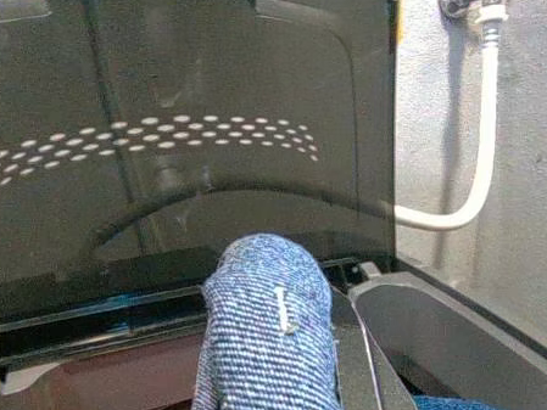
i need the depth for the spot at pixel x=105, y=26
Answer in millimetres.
337 mm, roughly.
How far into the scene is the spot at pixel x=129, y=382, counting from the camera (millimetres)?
394 mm or so.
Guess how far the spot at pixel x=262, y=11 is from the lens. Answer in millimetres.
Depth: 385 mm.
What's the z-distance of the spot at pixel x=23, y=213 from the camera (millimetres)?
Its depth is about 346 mm.
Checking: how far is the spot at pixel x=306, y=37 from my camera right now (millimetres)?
409 mm from the camera.
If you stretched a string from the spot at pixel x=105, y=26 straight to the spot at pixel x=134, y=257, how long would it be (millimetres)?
roughly 174 mm
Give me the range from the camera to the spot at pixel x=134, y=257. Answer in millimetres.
The spot at pixel x=134, y=257 sits about 393 mm away.
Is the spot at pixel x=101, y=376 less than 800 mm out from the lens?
yes
